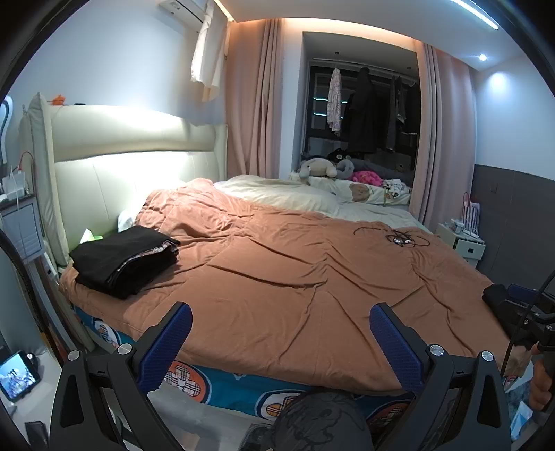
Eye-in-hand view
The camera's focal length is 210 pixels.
Question: which is nearer, the orange-brown duvet at x=295, y=274 or point x=267, y=75
Answer: the orange-brown duvet at x=295, y=274

Question: Point x=311, y=391 and point x=382, y=256: how much farther off is the second one?
Answer: 432 mm

Question: Taking point x=322, y=401 as the reference, how far behind it is point x=140, y=84 in depth?
Answer: 549 mm

